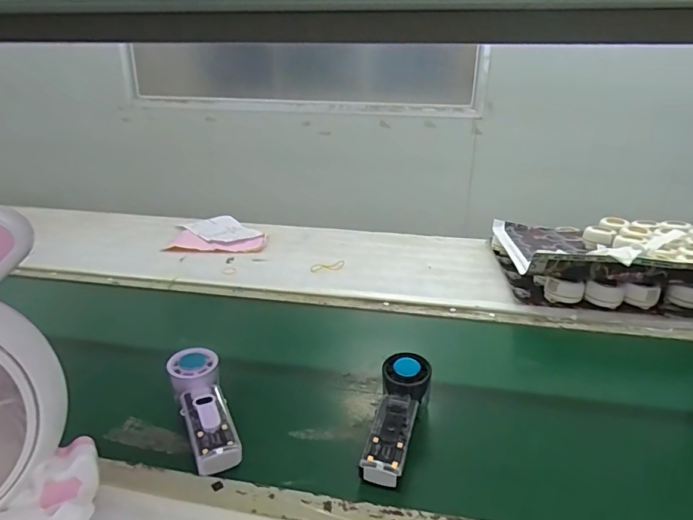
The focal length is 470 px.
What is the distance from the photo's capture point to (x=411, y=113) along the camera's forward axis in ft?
6.883

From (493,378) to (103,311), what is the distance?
626 mm

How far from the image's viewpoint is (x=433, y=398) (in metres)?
0.761

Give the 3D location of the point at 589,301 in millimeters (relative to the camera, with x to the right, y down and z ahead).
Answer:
(439, 74, 839)

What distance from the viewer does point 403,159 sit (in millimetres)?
2215

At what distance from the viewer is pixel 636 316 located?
80.7 centimetres

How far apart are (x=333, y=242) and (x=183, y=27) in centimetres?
68.7

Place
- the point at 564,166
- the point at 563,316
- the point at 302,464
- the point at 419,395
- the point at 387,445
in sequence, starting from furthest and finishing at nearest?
1. the point at 564,166
2. the point at 563,316
3. the point at 302,464
4. the point at 419,395
5. the point at 387,445

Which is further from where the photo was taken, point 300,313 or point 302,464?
point 300,313

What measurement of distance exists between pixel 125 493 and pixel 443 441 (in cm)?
48.2

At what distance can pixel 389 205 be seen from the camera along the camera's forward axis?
2306 millimetres

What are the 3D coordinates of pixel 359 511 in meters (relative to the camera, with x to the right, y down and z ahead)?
(0.012, 0.237, 0.439)

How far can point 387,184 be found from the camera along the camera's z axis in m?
2.282

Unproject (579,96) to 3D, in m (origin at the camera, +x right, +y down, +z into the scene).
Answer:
(0.919, -0.644, 1.837)

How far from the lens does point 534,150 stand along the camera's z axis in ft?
6.564

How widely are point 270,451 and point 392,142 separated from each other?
1746 mm

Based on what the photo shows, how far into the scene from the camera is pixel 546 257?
0.802 metres

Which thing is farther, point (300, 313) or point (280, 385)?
point (300, 313)

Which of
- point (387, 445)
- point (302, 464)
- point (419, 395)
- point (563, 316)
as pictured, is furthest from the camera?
point (563, 316)

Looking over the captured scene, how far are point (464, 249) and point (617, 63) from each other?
113.2 cm

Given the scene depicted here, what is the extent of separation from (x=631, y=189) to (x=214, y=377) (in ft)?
6.021

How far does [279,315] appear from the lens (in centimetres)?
87.6

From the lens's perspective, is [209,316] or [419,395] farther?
[209,316]
